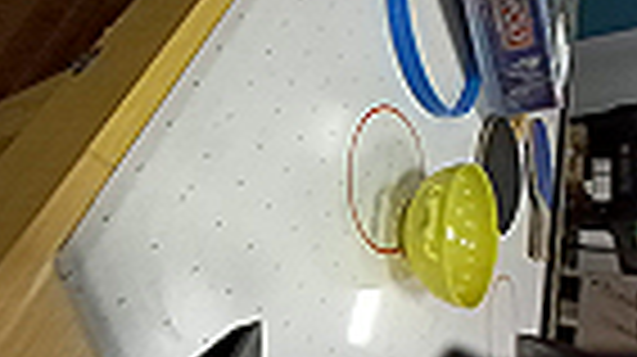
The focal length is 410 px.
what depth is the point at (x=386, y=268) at The camera is 0.337 meters from the point at (x=386, y=268).
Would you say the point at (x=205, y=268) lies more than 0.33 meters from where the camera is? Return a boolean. false
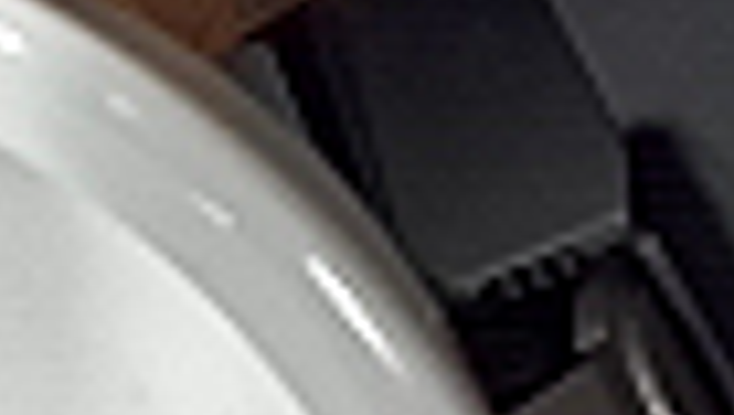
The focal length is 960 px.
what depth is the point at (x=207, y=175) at The camera is 0.101 meters from the point at (x=207, y=175).
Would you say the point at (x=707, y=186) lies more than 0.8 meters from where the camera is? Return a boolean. false
